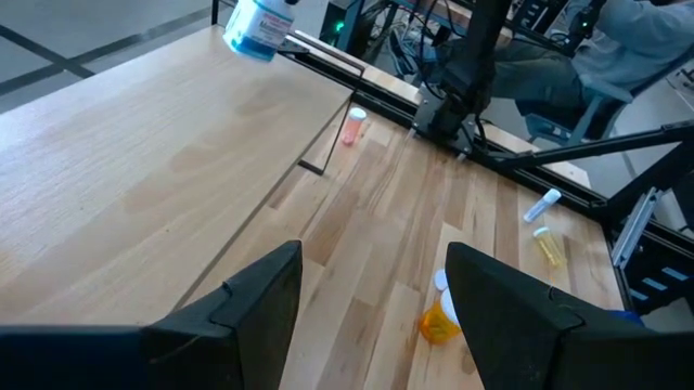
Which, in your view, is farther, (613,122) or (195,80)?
(613,122)

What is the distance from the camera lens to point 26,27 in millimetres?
1849

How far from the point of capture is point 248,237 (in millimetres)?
428

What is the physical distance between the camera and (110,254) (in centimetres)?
21.6

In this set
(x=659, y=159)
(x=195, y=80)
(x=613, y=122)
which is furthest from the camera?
(x=613, y=122)

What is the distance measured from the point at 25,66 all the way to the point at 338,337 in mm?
2148

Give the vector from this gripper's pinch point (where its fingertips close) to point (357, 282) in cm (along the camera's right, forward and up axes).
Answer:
(0.0, 32.5, -8.5)

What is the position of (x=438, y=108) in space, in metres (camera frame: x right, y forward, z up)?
(0.176, 0.691, 0.176)

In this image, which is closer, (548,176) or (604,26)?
(548,176)

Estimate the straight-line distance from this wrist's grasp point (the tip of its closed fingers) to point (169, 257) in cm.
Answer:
17.3

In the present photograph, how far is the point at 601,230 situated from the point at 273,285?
31.19 inches

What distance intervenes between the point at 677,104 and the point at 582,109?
0.891m

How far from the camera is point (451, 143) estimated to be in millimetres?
680

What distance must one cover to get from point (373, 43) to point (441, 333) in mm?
2442

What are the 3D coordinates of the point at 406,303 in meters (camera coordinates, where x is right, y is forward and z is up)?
(0.070, 0.435, -0.131)

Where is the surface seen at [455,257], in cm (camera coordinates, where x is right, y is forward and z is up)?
(3.0, 9.9, -1.7)

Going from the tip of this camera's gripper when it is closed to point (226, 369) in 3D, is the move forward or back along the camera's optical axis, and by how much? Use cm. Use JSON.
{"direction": "back", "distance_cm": 5.5}

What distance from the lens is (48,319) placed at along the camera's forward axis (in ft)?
0.604

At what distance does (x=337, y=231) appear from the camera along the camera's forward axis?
1.565ft

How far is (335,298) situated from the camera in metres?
0.411

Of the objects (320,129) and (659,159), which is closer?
(320,129)

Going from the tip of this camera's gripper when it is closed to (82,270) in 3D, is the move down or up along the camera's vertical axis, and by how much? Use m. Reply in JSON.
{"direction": "down", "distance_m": 0.024}

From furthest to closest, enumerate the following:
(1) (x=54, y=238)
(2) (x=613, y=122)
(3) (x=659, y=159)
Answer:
(2) (x=613, y=122)
(3) (x=659, y=159)
(1) (x=54, y=238)

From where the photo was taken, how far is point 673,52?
1.463 meters

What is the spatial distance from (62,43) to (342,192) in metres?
2.167

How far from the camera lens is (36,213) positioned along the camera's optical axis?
0.711ft

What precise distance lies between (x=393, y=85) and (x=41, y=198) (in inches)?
27.67
